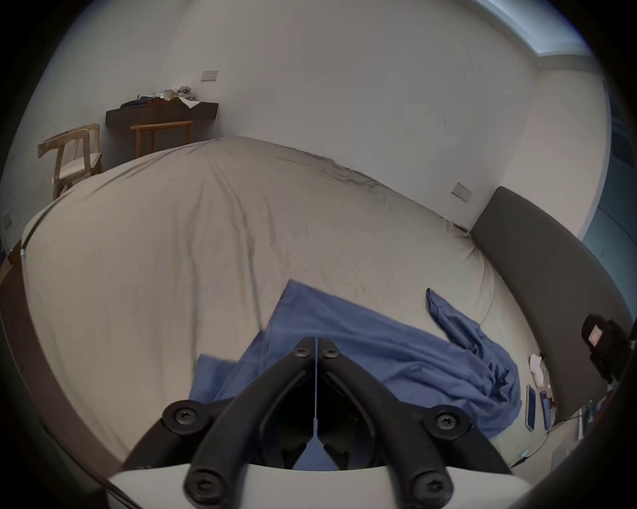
Pixel [380, 307] — depth in centimeters?
33.0 cm.
Quick one: pixel [202, 213] or pixel [462, 249], which is farther out from the camera?
Pixel [462, 249].
Say the depth of pixel [315, 279]. [centimeters]
33.2 cm.
Tell me: pixel [431, 364] or pixel [217, 114], which is nearer the camera?
Pixel [431, 364].
Using depth, how far is pixel [202, 213] from pixel [380, 307] in centimeters?
41.5 cm.
I want to know how far pixel [217, 114] is from pixel [315, 279]. [centimeters]
163.6 cm.
